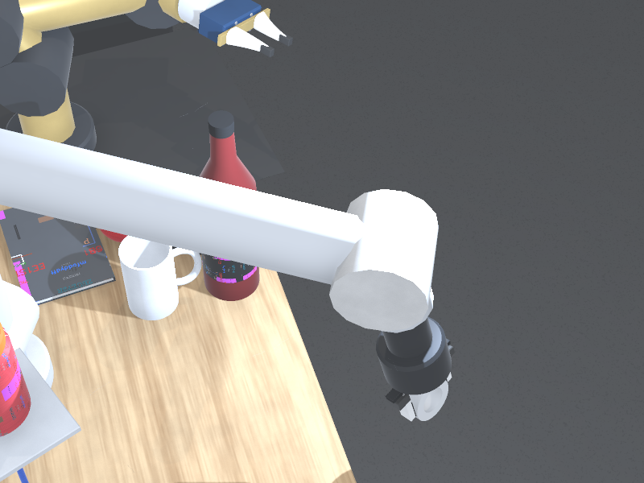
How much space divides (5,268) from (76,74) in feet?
1.330

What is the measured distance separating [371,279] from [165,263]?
43.5 centimetres

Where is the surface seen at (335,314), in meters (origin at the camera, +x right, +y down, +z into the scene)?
(0.031, 0.170, 2.488)

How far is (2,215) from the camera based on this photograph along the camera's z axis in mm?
1521

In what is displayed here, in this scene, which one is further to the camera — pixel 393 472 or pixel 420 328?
pixel 393 472

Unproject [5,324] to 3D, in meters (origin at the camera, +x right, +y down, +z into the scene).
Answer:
(-0.367, 0.096, 1.234)

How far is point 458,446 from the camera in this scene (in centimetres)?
227.1

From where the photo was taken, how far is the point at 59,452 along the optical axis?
4.238 feet

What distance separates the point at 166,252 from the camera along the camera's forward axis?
1399 mm

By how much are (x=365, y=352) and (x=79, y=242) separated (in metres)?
1.058

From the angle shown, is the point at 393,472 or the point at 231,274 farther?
the point at 393,472

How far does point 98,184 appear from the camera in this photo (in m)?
1.002

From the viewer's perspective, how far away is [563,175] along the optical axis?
279.5 cm

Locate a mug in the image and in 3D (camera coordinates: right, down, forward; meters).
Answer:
[155, 282], at (-0.212, 0.053, 1.363)

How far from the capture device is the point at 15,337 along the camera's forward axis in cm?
125.2

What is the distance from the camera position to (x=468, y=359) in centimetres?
241.5

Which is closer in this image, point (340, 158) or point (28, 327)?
point (28, 327)

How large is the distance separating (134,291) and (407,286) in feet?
1.664
